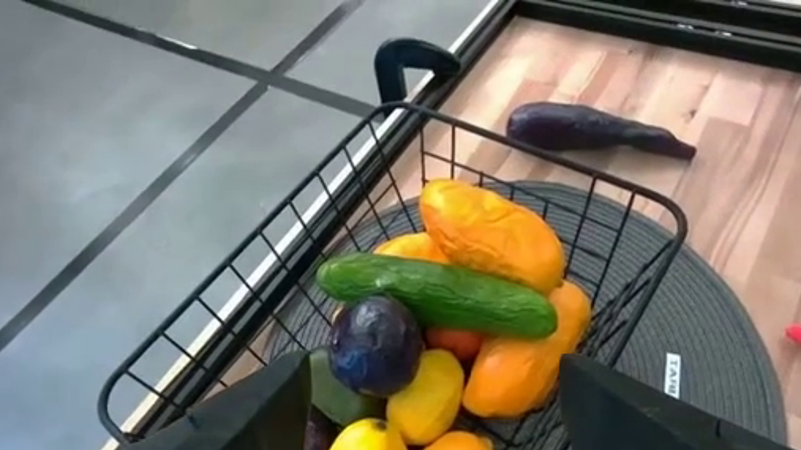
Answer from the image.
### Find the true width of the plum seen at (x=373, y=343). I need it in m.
about 0.054 m

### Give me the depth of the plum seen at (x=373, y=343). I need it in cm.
about 30.4 cm

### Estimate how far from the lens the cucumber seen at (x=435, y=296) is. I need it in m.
about 0.331 m

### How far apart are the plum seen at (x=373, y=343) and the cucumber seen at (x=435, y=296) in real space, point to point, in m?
about 0.055 m

